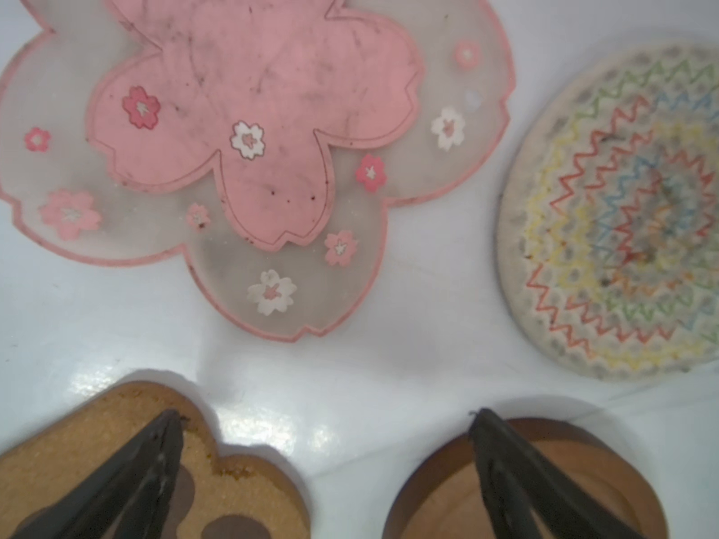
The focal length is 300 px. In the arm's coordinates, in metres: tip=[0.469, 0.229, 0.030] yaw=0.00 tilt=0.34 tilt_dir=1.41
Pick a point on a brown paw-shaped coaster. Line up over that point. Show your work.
Brown paw-shaped coaster: pixel (237, 498)
Where the gripper would land: (317, 400)
Offset right in the image ≈ -0.028 m
Offset up in the image ≈ -0.030 m
Image right, in the arm's axes = (cos(yaw), sin(yaw)) = (cos(0.00), sin(0.00)) = (1.000, 0.000)
Image up, in the arm's axes = (-sin(yaw), cos(yaw)) = (0.000, 1.000)
Move = offset right · image right + offset up · image up = -0.028 · (1.000, 0.000) + (-0.030) · (0.000, 1.000) = (-0.028, -0.030) m
New position = tip + move = (0.469, 0.229) + (-0.028, -0.030) = (0.441, 0.199) m
Length of the move = √((-0.028)² + (-0.030)²) = 0.041 m
Lined up before the move (within 0.02 m)? 0.041 ≥ 0.02, so no
